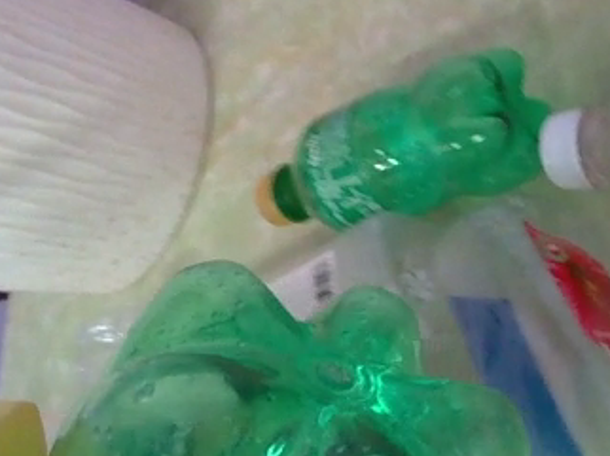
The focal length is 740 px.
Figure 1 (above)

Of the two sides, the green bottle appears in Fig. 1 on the right.
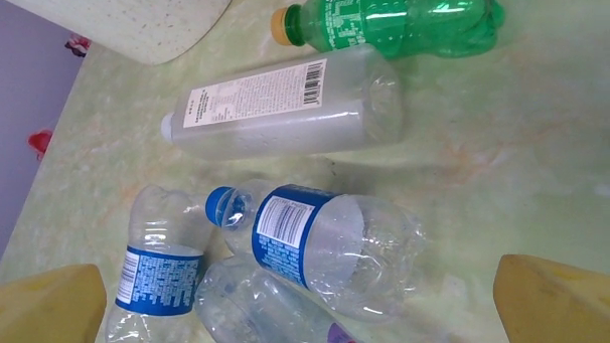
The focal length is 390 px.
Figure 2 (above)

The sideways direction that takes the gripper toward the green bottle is right.
